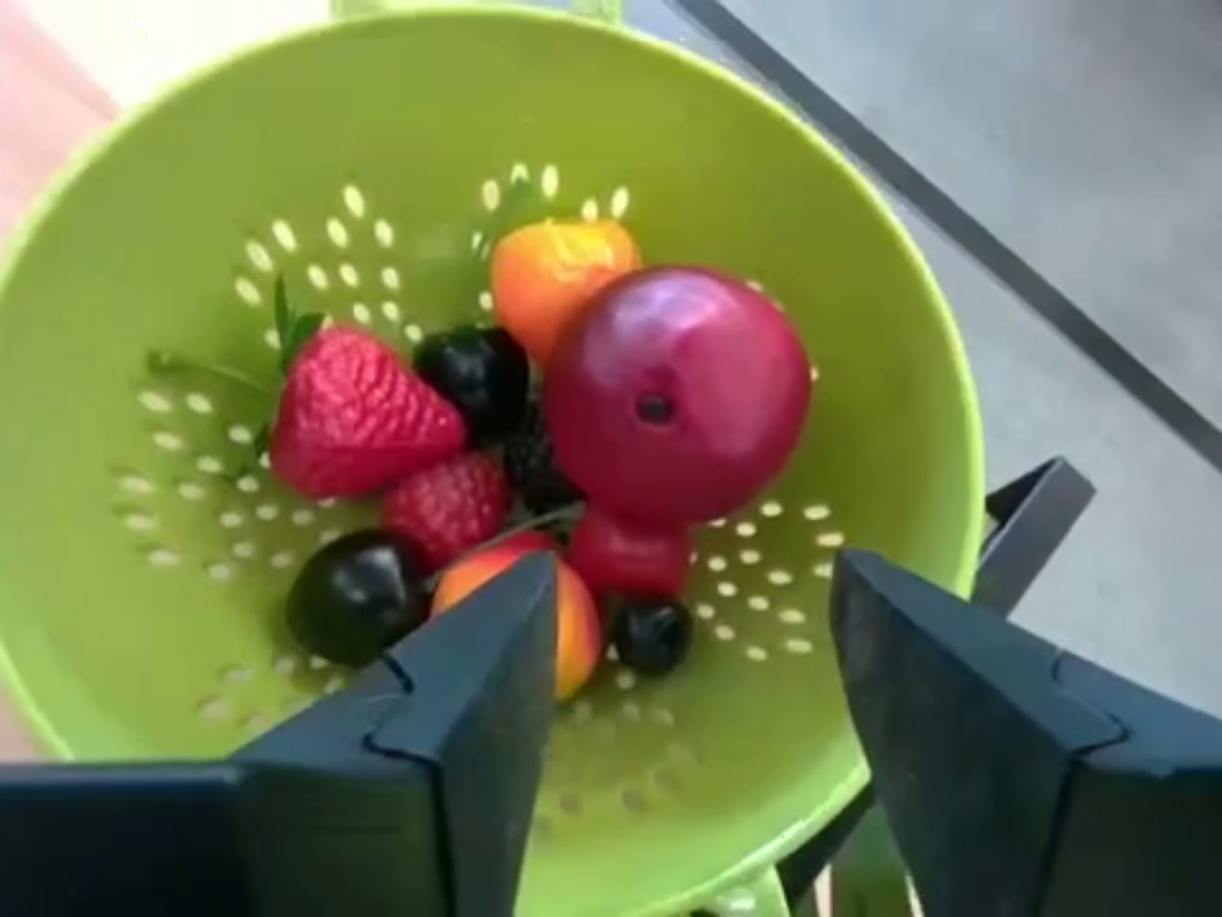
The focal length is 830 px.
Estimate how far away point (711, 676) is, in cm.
15.8
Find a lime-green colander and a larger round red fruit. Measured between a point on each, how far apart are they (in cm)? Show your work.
Lime-green colander: at (416, 268), depth ≈ 17.2 cm
Larger round red fruit: at (678, 393), depth ≈ 13.3 cm
Difference in the image plane ≈ 6.0 cm
Depth difference = 17.2 − 13.3 = 3.9 cm
Total distance = √(difference in the image plane² + depth difference²) = √(6.0² + 3.9²) = 7.2 cm
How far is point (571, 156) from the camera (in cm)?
17.1
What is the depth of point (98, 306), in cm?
12.9
